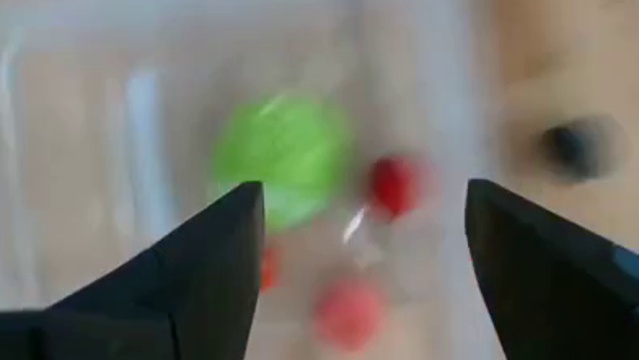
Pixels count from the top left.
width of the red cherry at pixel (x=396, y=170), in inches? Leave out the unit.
0.8
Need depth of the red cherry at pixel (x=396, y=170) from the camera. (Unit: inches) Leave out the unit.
8.8
